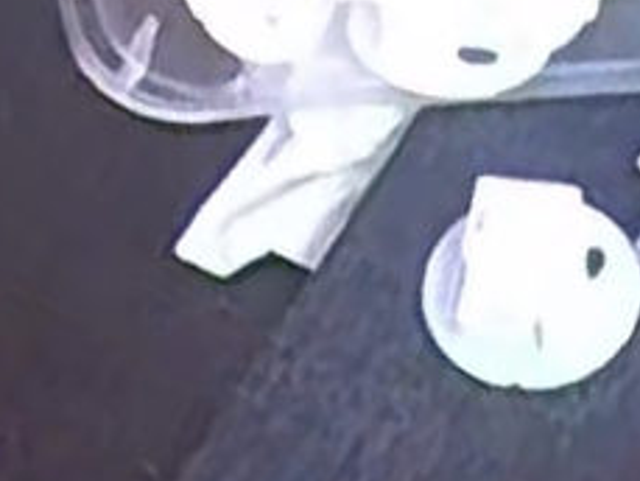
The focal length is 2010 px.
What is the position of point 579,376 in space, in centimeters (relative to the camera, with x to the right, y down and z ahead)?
(3.9, 2.0, 30.1)

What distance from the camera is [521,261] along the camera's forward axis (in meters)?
0.303

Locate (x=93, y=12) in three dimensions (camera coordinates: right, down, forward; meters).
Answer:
(-0.035, -0.035, 0.319)

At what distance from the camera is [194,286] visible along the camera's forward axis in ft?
1.095

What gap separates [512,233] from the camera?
0.303 metres

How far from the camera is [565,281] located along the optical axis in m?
0.302

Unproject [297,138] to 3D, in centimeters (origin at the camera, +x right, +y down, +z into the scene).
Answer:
(-0.4, -1.7, 33.9)

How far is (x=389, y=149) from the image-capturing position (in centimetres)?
33.1

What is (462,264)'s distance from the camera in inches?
11.95

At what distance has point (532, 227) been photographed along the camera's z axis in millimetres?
303

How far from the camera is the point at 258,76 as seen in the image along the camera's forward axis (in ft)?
1.097

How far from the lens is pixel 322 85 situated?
1.102ft
